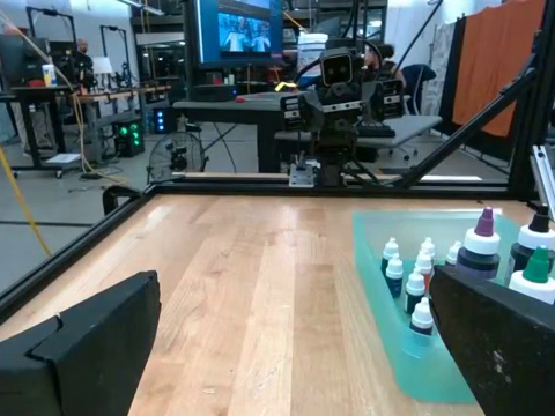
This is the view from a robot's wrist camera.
Query: How far do you reckon the point at (214, 164) is from the point at (306, 369) in cm? Format: JSON
Result: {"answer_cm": 347.7}
Query: Is the point at (306, 369) nearer the camera than the point at (512, 351), or is it the reverse? Format: JSON
Result: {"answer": "point at (512, 351)"}
Query: Is the camera more than 20 cm away from the point at (482, 395)? Format: JSON
Result: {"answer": false}
Query: What depth does the camera see the point at (544, 381) at in cm? Format: JSON
Result: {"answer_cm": 7.1}
